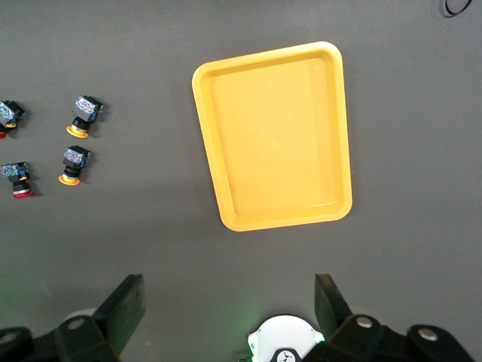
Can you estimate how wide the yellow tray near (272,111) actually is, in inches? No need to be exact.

~10 inches.

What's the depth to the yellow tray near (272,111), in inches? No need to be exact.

~22 inches.

